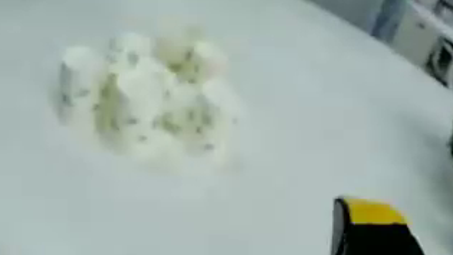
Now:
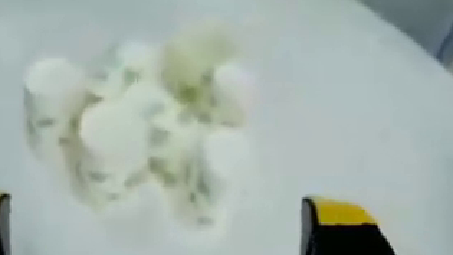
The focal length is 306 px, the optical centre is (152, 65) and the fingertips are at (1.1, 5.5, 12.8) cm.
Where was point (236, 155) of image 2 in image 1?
[225, 94]
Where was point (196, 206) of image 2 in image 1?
[202, 136]
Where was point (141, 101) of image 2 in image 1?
[150, 70]
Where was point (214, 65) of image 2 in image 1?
[195, 44]
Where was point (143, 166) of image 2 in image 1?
[160, 114]
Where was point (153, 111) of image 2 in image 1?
[159, 76]
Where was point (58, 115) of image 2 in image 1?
[92, 86]
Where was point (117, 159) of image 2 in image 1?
[145, 107]
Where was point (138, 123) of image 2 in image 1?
[155, 81]
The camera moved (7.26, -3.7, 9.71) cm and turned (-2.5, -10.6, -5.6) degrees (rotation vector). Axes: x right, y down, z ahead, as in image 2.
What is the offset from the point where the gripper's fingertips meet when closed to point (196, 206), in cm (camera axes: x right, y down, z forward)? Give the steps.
In image 1: (202, 136)
Lens distortion: too large to triangulate
Depth by eye ≈ 21.7 cm
Right of the camera ≈ 3.4 cm
Down from the camera ≈ 10.9 cm
Offset = (right, down, depth) − fingertips = (3.4, 10.9, 21.7) − (1.1, 5.5, 12.8) = (2.3, 5.4, 8.9) cm
If I closed now, would that point be between the fingertips? no
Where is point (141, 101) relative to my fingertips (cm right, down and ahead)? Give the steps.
In image 1: (150, 70)
Lens distortion: small
Corrected for the turn = (150, 70) rotated by (2.5, 10.6, 5.6) degrees = (207, 59)
Disparity in x = 207 − 141 = 66 px
Pixels from centre = 207 − 152 = 55 px
Depth = (focal length × move right − pixels from centre × move ahead) ÷ disparity = (306 × 7.26 − 55 × 9.71) ÷ 66 = (2221.56 − 534.05) ÷ 66 = 1687.51 ÷ 66 = 25.6 cm
Right of the camera = (x − centre x) × depth ÷ focal length = (141 − 152) × 25.6 ÷ 306 = -0.9 cm
Down from the camera = (y − centre y) × depth ÷ focal length = (101 − 65) × 25.6 ÷ 306 = 3.0 cm
Offset = (right, down, depth) − fingertips = (-0.9, 3.0, 25.6) − (1.1, 5.5, 12.8) = (-2.0, -2.5, 12.8) cm
If I closed now, would that point be between the fingertips? no
